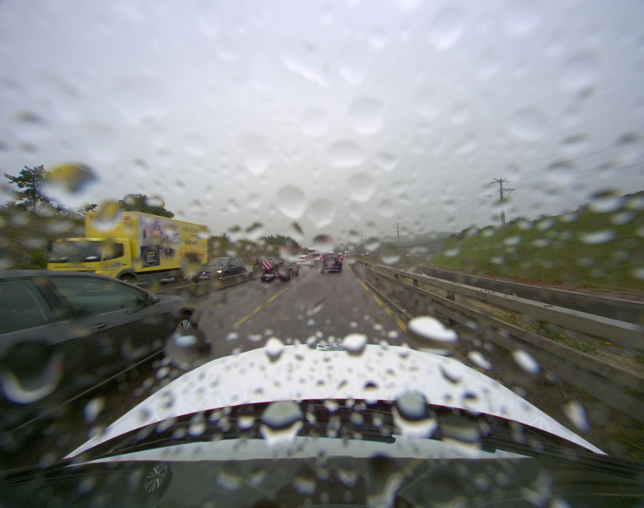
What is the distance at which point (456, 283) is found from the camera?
4.42 m

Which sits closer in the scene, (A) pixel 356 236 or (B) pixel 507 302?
(B) pixel 507 302

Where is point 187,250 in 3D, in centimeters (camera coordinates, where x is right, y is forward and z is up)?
(-880, 1532, 16)

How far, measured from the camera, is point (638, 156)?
5.50 ft

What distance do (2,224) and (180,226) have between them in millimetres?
17085

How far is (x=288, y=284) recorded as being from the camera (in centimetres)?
1289

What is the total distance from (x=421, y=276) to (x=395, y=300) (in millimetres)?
1506

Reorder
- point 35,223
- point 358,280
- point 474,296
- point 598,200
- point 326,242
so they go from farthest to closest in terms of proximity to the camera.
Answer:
point 35,223 > point 326,242 > point 358,280 > point 474,296 > point 598,200

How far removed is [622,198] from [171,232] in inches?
643

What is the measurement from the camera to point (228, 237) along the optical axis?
2359 inches

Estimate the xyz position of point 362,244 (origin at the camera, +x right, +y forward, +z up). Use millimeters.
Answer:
(3651, 24224, 834)

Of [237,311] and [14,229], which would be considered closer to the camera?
[237,311]

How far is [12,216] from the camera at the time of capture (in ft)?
68.0

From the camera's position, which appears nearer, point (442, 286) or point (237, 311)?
point (442, 286)

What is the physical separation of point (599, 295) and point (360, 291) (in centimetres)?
811

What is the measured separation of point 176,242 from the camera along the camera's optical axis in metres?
14.1

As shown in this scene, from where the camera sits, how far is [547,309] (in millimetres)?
2416

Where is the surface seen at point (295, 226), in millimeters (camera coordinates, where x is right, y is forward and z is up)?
(-1701, 13004, 1391)

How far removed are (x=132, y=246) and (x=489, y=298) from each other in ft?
46.8

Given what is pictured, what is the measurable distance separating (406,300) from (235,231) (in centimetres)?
911

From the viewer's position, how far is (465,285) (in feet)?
13.3

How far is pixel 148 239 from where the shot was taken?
1226 cm

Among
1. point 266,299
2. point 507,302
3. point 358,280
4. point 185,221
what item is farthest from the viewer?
point 185,221
